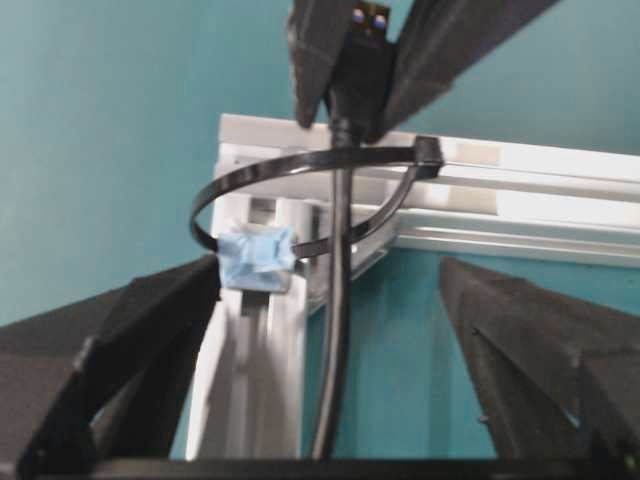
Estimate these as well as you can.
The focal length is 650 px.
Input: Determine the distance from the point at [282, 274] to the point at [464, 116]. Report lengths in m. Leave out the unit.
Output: 0.113
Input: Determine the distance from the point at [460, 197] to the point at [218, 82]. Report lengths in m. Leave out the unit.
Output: 0.101
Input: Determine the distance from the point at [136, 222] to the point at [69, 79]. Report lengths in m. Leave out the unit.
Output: 0.063
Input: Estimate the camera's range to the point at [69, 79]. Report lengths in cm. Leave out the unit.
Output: 23.4
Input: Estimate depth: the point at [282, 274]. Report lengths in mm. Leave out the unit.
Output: 179
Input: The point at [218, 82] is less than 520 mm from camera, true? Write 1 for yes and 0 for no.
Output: 1
